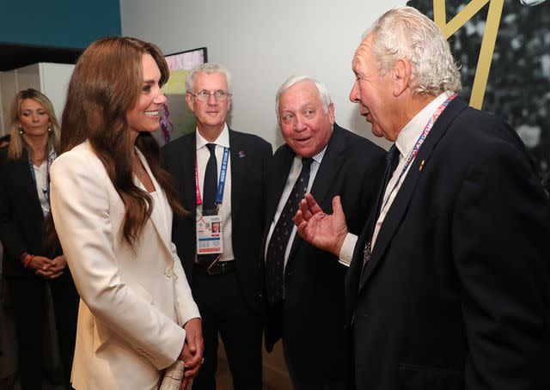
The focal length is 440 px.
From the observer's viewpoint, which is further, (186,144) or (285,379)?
(285,379)

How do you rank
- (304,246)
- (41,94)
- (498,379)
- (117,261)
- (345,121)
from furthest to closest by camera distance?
(41,94)
(345,121)
(304,246)
(117,261)
(498,379)

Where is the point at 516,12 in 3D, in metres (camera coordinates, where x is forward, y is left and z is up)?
(1.80, -0.99, 0.74)

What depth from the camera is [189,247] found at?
94.1 inches

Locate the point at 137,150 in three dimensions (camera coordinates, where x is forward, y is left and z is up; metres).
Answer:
(1.68, 0.52, 0.17)

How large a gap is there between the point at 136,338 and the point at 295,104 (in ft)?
4.56

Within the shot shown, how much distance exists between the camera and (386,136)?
140cm

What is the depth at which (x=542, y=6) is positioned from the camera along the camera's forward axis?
173cm

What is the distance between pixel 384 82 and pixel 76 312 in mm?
2501

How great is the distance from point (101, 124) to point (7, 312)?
2.74 metres

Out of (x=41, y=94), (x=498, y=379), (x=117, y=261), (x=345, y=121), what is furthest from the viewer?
(x=41, y=94)

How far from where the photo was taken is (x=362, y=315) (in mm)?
1180

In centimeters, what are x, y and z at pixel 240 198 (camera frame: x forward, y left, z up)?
(248, 19, -2)

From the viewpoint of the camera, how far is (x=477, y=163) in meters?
0.93

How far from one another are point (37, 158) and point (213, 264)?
1518 mm

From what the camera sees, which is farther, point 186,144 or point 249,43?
point 249,43

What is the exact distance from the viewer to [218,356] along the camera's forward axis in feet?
12.0

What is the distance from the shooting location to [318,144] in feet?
7.25

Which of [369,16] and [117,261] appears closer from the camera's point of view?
[117,261]

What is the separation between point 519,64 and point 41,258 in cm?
281

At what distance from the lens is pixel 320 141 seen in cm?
221

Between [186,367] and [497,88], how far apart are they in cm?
168

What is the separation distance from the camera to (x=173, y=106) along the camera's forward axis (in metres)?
3.80
